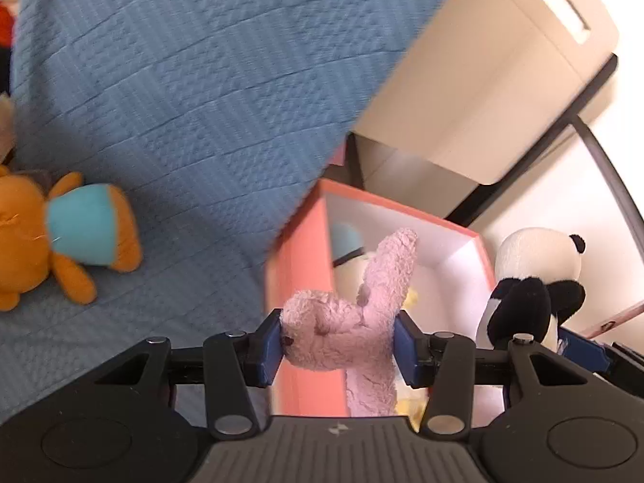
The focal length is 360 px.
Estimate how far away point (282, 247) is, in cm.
48.0
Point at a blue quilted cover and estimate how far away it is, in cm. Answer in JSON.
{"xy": [200, 72], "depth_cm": 28.3}
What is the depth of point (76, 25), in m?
0.214
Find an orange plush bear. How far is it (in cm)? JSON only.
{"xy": [37, 228], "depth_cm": 26.4}
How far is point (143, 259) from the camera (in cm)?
39.1
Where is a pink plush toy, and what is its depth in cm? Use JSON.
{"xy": [328, 332], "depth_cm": 13.2}
